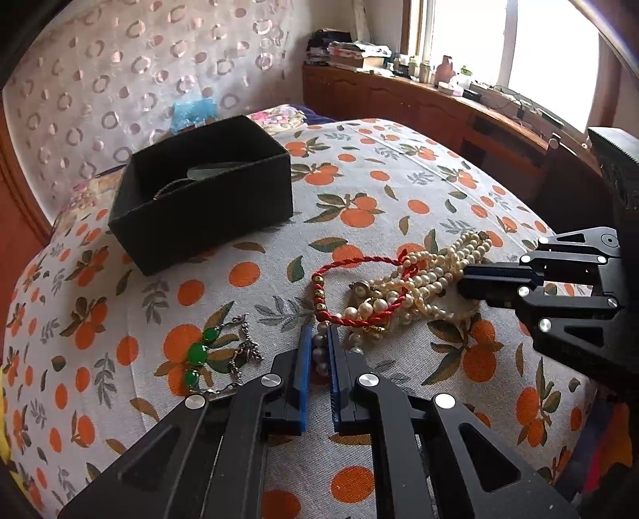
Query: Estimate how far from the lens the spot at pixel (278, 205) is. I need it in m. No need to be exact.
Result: Approx. 0.17 m.
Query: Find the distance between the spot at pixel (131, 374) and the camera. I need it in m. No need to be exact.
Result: Approx. 0.11 m.
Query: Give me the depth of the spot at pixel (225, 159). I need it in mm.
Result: Approx. 227 mm.
